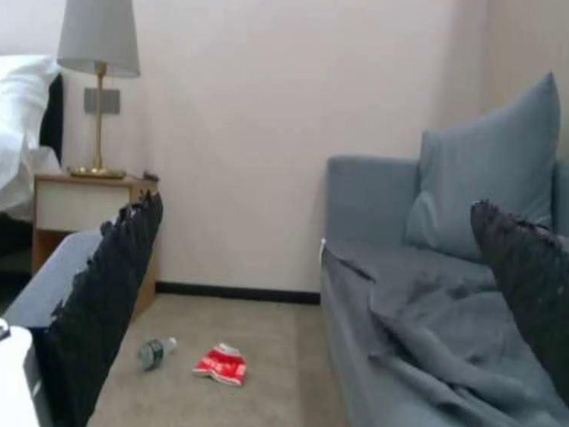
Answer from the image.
the red-and-white packet at (223, 364) estimated length:
0.5 ft
lens-to-red-and-white packet at (223, 364) distance:
4.0 ft
